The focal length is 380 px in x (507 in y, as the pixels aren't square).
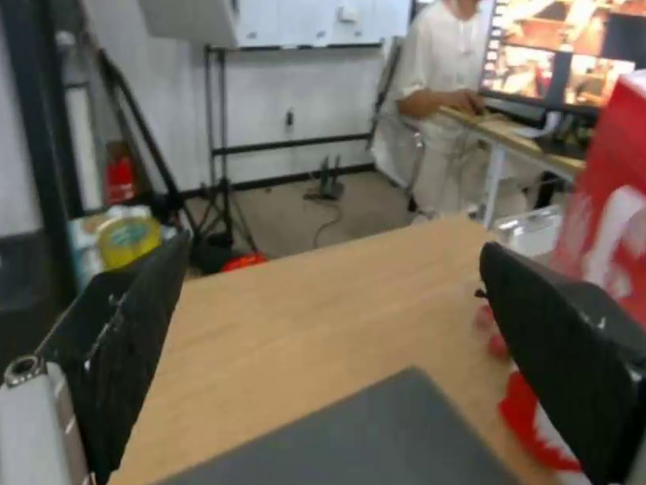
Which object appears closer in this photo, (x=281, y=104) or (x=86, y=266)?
(x=86, y=266)

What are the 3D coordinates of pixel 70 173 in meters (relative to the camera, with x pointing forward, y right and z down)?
(1.016, -0.698, -0.144)

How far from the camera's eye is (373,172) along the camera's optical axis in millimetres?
3523

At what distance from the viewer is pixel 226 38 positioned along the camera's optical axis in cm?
145.6

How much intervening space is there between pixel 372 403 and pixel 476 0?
171.6 centimetres

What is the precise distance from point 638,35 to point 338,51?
213.1 cm

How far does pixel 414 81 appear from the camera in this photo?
72.58 inches

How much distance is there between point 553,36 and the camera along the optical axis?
1.250 metres

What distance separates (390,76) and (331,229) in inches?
35.85

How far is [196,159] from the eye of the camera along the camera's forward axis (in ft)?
9.030

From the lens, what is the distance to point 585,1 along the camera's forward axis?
1.214m

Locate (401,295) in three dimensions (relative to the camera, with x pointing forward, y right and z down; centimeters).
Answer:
(60.5, 12.2, 6.3)

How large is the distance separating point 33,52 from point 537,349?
63.9 centimetres

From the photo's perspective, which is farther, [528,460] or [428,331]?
[428,331]

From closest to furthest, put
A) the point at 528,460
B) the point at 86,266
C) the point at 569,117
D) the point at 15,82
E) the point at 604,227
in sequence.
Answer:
the point at 604,227, the point at 528,460, the point at 15,82, the point at 86,266, the point at 569,117

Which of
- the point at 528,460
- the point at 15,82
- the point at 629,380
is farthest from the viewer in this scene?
the point at 15,82

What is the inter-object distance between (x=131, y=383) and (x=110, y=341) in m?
0.014

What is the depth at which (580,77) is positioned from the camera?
4.081 ft

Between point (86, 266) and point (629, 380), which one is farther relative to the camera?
point (86, 266)

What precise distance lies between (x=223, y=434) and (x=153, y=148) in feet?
6.021

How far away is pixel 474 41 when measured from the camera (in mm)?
1774

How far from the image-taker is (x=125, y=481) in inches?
13.24

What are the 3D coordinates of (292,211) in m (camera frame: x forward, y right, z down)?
(2.797, -0.227, -0.168)
